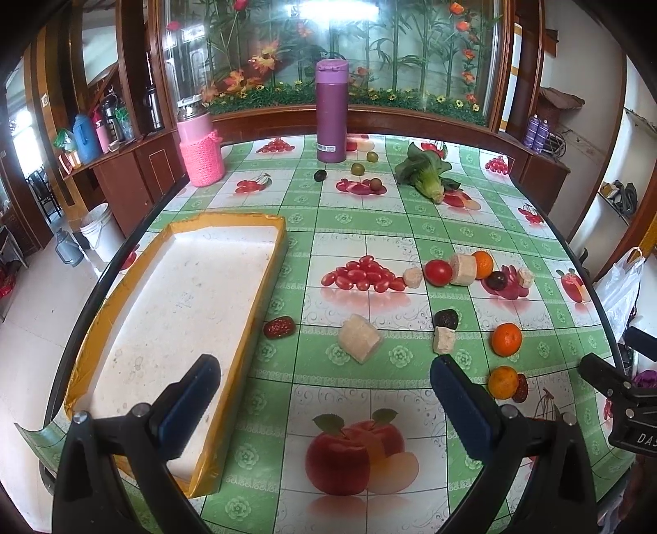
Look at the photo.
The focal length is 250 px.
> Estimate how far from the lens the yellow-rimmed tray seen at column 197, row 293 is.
Roughly 26.4 centimeters
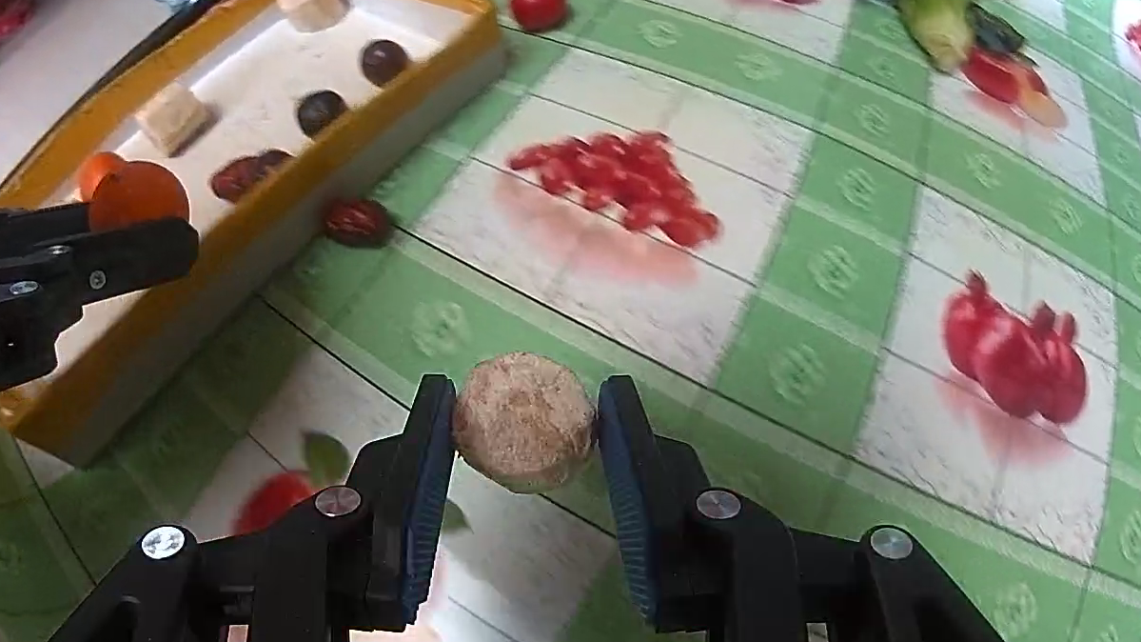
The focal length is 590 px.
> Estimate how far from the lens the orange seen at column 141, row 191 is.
Roughly 15.0 centimeters
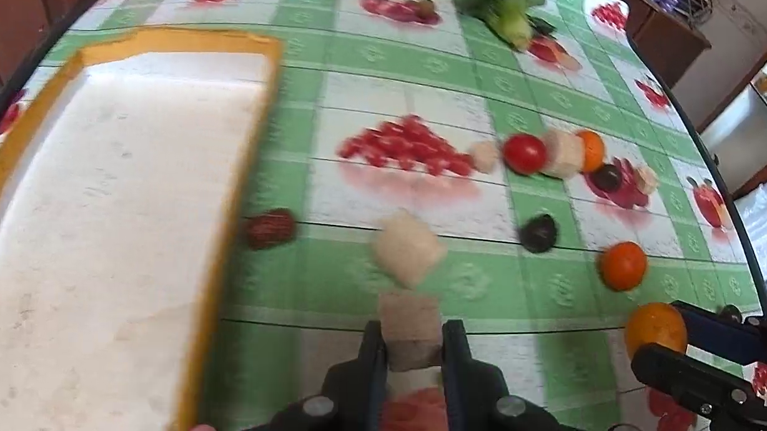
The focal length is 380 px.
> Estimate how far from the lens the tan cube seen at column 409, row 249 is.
Roughly 18.9 centimeters
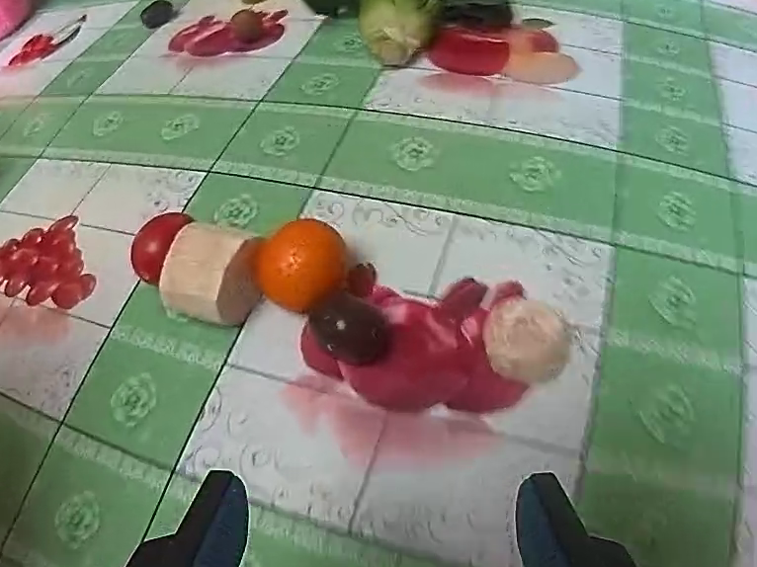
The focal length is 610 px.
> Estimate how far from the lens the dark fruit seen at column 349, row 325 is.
Roughly 20.7 centimeters
